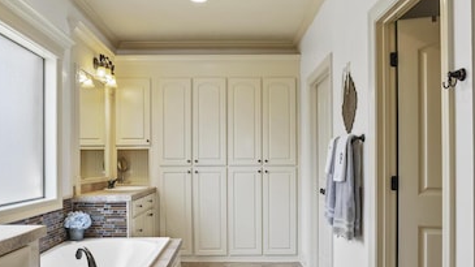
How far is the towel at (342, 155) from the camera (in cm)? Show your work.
Opposite edges: (345, 134), (339, 182)
True size ~ 31.7 cm
Size in the image = sqrt((345 - 339)**2 + (182 - 134)**2) = 48 px
Focal length ~ 400 px
Depth = focal length * true size / size in the image = 400 * 31.7 / 48 = 264.2 cm
